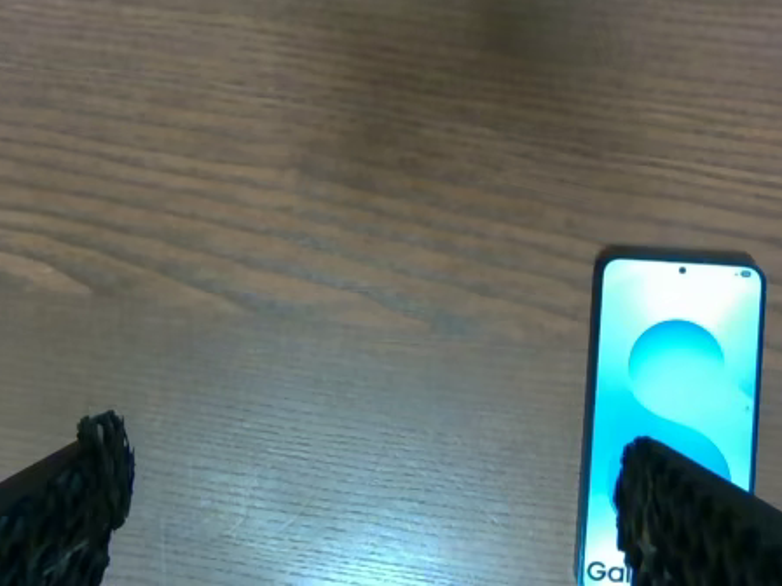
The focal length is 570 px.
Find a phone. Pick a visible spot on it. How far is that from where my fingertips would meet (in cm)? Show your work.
Where the fingertips would meet: pixel (367, 473), depth ≈ 9.5 cm
Phone: pixel (676, 327), depth ≈ 25.7 cm
Ahead = object depth - fingertip depth = 25.7 - 9.5 = 16.2 cm
Right of the fingertips ≈ 13.9 cm
Down from the fingertips ≈ -0.9 cm
Distance = √(ahead² + right² + down²) = √(16.2² + 13.9² + (-0.9)²) = 21.4 cm
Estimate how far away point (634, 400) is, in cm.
25.7
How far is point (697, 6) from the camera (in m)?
0.268
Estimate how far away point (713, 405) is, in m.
0.255
